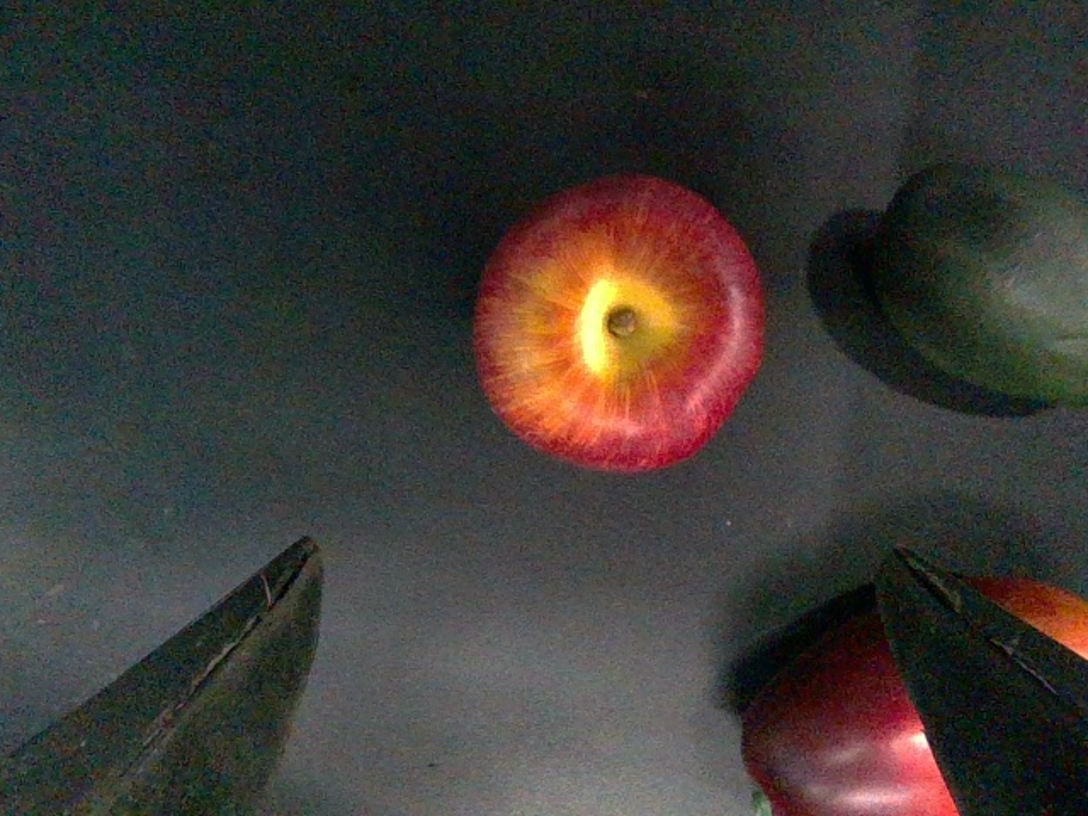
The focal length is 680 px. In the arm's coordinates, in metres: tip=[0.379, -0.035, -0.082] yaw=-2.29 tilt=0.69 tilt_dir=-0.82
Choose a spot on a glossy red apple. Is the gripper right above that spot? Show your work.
Glossy red apple: pixel (617, 339)
Where the gripper would land: (529, 542)
Gap right in the image ≈ 0.016 m
Gap up in the image ≈ 0.052 m
Image right, in the arm's axes = (cos(yaw), sin(yaw)) = (cos(-2.29), sin(-2.29)) = (-0.659, -0.752)
Image up, in the arm's axes = (-sin(yaw), cos(yaw)) = (0.752, -0.659)
Move = gap right × image right + gap up × image up = 0.016 × (-0.659, -0.752) + 0.052 × (0.752, -0.659) = (0.029, -0.046) m
Goal = tip + move = (0.379, -0.035) + (0.029, -0.046) = (0.408, -0.081) m
Length of the move = √(0.029² + (-0.046)²) = 0.054 m
Lined up (within 0.02 m)? 0.054 ≥ 0.02, so no
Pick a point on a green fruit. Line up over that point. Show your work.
Green fruit: pixel (980, 247)
Where the gripper would land: (529, 542)
Gap right in the image ≈ 0.123 m
Gap up in the image ≈ 0.088 m
Image right, in the arm's axes = (cos(yaw), sin(yaw)) = (cos(-2.29), sin(-2.29)) = (-0.659, -0.752)
Image up, in the arm's axes = (-sin(yaw), cos(yaw)) = (0.752, -0.659)
Move = gap right × image right + gap up × image up = 0.123 × (-0.659, -0.752) + 0.088 × (0.752, -0.659) = (-0.015, -0.150) m
Goal = tip + move = (0.379, -0.035) + (-0.015, -0.150) = (0.364, -0.185) m
Length of the move = √((-0.015)² + (-0.150)²) = 0.151 m
Lined up already (within 0.02 m)? 0.151 ≥ 0.02, so no
